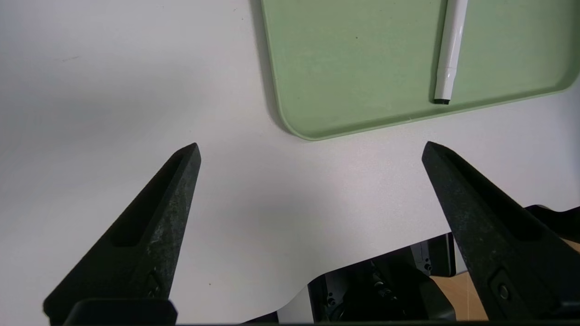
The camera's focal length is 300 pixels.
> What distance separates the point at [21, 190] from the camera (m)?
0.224 m
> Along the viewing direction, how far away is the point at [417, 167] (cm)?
32.3 cm
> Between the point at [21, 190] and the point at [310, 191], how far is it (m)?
0.236 m
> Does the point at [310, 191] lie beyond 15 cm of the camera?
yes
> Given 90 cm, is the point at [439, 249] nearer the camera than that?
yes
